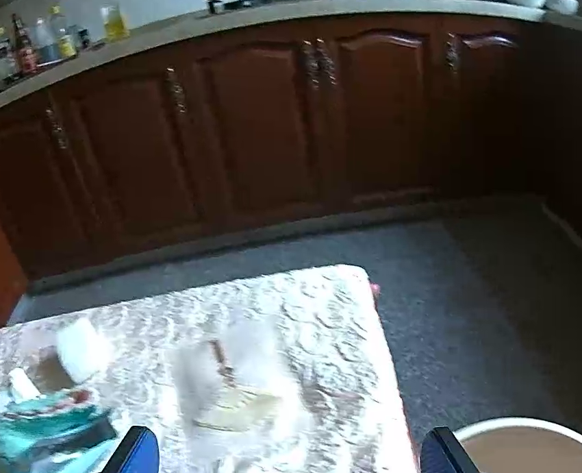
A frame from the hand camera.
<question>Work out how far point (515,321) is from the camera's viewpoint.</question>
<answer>Roughly 104 cm</answer>
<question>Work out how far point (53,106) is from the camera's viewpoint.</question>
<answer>Roughly 113 cm</answer>
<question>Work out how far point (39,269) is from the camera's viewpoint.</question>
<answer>Roughly 140 cm</answer>
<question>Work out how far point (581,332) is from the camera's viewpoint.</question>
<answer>Roughly 97 cm</answer>
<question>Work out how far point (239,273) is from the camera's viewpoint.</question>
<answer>Roughly 137 cm</answer>
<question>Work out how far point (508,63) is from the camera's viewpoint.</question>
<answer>Roughly 123 cm</answer>
